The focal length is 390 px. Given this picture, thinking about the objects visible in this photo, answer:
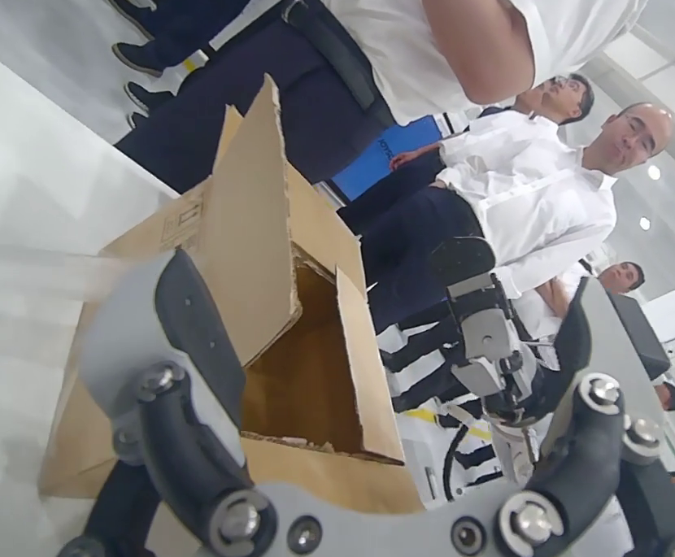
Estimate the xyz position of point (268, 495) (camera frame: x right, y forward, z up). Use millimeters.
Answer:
(-11, 66, -36)

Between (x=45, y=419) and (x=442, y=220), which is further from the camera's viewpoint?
(x=442, y=220)

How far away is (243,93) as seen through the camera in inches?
24.18

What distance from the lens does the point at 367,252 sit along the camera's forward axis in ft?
4.589

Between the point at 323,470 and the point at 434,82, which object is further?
the point at 434,82

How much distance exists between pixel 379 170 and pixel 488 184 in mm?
1810

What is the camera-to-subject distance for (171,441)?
0.239 ft

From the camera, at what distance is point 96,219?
452 mm

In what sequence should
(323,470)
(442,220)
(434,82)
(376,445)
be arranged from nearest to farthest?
1. (323,470)
2. (376,445)
3. (434,82)
4. (442,220)

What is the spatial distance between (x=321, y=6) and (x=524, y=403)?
0.607m

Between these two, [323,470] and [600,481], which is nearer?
[600,481]

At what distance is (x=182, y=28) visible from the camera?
1.641m

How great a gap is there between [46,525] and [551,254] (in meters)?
1.279

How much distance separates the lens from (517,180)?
45.95 inches

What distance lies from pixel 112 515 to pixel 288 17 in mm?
679

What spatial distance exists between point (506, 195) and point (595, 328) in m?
1.190

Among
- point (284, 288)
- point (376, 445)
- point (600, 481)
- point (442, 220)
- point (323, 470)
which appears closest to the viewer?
point (600, 481)

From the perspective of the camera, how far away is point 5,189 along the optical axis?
1.242 feet

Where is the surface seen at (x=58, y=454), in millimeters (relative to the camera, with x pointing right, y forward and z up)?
(-204, 302, -128)

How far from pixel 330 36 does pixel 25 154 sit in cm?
41.2

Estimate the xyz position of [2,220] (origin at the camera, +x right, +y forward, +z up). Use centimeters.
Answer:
(-29.8, 36.5, 5.2)

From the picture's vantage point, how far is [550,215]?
1134 mm

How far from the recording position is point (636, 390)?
0.077 metres
